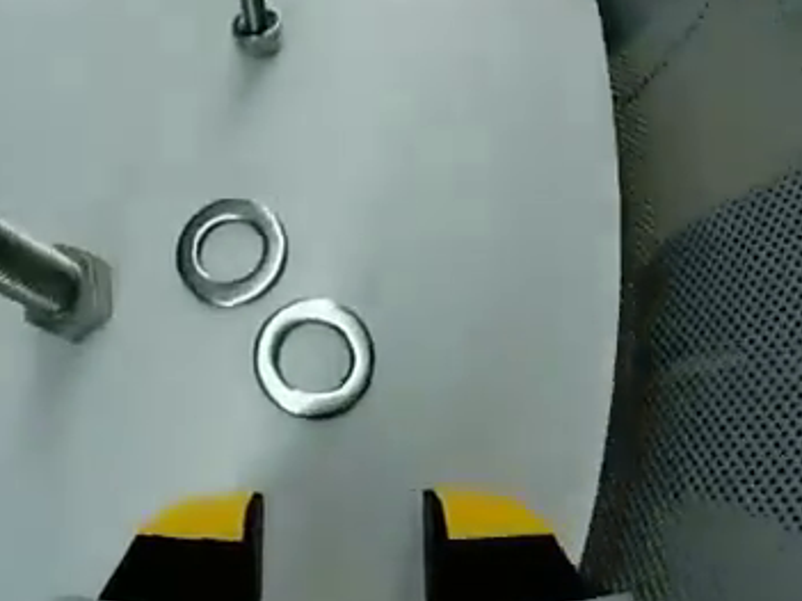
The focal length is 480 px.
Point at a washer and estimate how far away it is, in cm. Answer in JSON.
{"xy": [309, 311], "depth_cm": 14.9}
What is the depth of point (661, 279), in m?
0.158
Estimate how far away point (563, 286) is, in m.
0.152
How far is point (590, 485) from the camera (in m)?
0.132
